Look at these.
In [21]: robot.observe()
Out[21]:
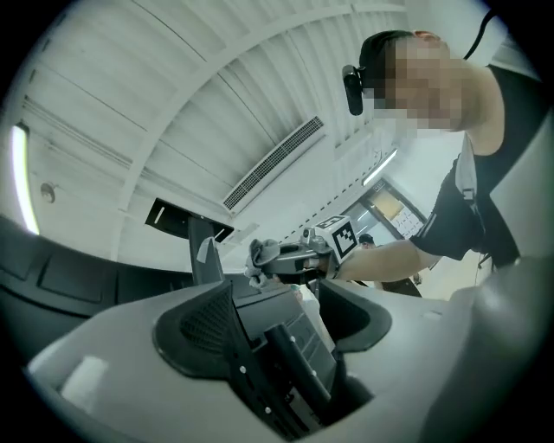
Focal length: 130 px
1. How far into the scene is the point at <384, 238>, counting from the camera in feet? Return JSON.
{"answer_ft": 9.3}
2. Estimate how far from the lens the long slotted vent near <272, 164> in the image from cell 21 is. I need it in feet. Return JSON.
{"answer_ft": 4.2}
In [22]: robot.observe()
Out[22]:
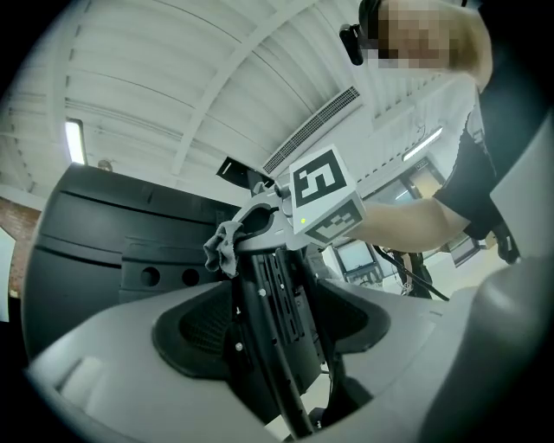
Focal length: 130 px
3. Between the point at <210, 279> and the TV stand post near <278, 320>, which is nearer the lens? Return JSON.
{"answer": "point at <210, 279>"}
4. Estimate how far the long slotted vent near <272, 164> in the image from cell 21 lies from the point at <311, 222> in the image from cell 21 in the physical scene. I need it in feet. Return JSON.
{"answer_ft": 8.5}
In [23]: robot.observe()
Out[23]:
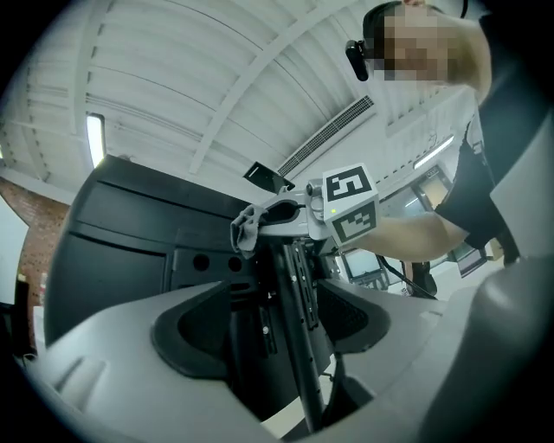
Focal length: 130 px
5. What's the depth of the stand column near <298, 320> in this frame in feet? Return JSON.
{"answer_ft": 0.7}
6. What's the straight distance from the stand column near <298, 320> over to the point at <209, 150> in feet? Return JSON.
{"answer_ft": 5.9}
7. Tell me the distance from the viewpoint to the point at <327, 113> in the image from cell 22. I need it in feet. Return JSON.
{"answer_ft": 3.5}
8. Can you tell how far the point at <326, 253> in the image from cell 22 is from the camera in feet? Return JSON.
{"answer_ft": 11.6}
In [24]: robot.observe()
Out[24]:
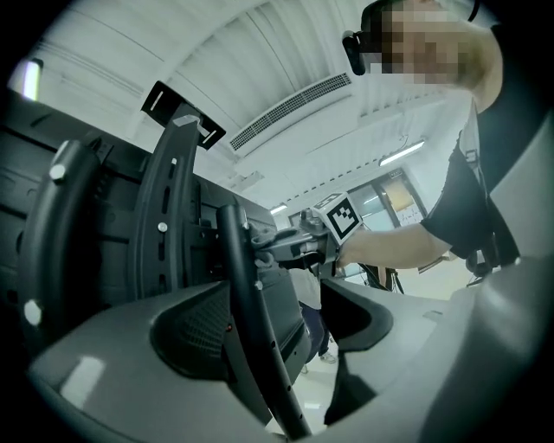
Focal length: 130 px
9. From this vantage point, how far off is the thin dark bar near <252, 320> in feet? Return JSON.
{"answer_ft": 0.5}
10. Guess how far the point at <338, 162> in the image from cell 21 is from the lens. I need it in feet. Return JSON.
{"answer_ft": 6.2}
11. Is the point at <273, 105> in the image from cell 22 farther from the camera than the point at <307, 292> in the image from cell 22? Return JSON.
{"answer": true}
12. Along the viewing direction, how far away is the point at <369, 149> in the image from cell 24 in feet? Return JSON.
{"answer_ft": 7.3}
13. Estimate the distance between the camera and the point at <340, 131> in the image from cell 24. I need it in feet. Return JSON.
{"answer_ft": 4.4}
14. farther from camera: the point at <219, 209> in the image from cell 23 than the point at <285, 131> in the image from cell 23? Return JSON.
{"answer": false}
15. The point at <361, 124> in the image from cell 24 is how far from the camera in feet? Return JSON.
{"answer_ft": 4.7}
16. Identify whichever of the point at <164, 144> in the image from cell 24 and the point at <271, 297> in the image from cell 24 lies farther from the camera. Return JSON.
{"answer": "point at <271, 297> in the image from cell 24"}
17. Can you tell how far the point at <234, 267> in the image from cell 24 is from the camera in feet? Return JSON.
{"answer_ft": 0.6}
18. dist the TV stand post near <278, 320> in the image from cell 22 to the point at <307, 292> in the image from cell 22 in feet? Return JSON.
{"answer_ft": 0.4}
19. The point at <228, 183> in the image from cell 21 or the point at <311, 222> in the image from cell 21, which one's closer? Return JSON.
{"answer": "point at <228, 183> in the image from cell 21"}
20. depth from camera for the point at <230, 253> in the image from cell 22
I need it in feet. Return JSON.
{"answer_ft": 0.5}
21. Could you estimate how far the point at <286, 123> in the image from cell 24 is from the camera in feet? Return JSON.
{"answer_ft": 3.8}
